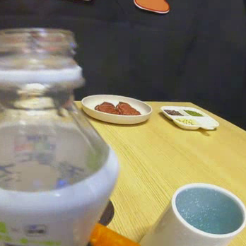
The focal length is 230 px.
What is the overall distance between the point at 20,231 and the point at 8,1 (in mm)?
734

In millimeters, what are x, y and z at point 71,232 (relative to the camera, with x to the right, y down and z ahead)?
(-16, 46, 75)

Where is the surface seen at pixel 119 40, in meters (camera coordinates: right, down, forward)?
(0.005, -0.314, 0.745)

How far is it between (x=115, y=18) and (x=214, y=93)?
0.590 meters

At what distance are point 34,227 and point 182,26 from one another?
3.123 feet

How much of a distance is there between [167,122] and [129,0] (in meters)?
0.491

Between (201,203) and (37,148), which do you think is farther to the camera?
(201,203)

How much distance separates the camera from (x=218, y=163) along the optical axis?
1.448 ft

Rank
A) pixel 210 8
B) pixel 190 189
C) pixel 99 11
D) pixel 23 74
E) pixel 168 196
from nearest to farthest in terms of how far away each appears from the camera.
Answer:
1. pixel 23 74
2. pixel 190 189
3. pixel 168 196
4. pixel 99 11
5. pixel 210 8

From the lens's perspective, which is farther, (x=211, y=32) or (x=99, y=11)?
(x=211, y=32)

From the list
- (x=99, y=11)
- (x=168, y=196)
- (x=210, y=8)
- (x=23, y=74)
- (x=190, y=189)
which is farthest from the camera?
(x=210, y=8)

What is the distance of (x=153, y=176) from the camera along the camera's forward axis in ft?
1.209

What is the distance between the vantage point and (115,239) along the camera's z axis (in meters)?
0.117

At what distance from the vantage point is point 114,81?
2.595 feet

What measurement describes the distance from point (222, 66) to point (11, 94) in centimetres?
109.7

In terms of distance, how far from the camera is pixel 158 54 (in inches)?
32.80

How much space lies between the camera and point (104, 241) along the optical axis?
11.4 centimetres

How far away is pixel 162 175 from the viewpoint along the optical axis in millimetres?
375

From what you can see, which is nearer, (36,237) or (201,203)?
(36,237)

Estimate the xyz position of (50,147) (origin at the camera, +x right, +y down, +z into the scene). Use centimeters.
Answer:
(-2.3, 0.9, 7.1)

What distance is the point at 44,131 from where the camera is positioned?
7.2 cm

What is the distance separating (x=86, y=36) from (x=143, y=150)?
471 mm

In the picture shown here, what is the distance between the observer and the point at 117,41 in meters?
0.744
